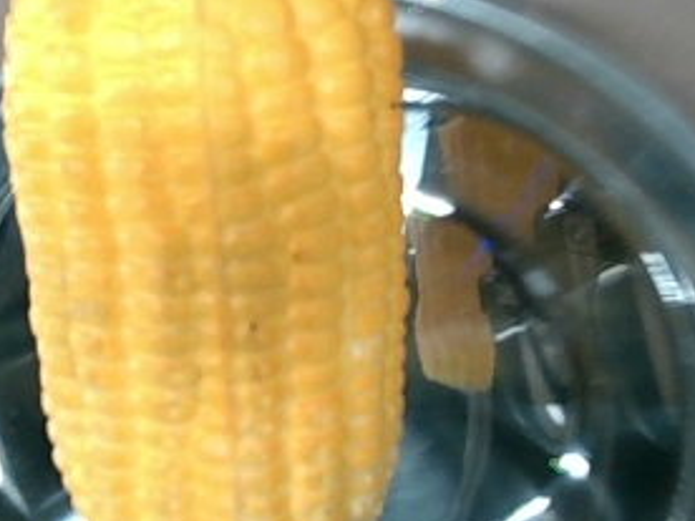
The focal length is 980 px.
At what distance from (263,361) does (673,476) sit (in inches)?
6.69

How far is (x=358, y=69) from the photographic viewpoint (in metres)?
0.11

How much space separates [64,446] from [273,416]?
0.093 ft

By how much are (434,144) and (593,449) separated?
9.5 centimetres

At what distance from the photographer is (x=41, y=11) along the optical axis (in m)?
0.11

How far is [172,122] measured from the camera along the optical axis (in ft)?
0.34

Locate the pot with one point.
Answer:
(681, 368)

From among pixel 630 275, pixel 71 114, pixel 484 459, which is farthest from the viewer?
pixel 484 459

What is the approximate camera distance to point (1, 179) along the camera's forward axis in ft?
0.83

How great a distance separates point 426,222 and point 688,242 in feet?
0.24

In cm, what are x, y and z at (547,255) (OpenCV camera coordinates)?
(5.6, -0.2, 27.7)

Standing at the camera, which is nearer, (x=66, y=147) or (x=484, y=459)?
(x=66, y=147)

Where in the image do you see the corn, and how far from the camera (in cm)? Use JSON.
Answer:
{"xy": [215, 341], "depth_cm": 11.5}

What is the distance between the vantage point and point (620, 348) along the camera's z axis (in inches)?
10.54

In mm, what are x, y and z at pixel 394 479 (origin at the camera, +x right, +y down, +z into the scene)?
(14, 68, 306)

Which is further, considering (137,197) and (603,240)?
(603,240)

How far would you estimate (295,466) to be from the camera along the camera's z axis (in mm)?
123

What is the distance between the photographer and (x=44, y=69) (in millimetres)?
106

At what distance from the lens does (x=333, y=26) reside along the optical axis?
0.11m
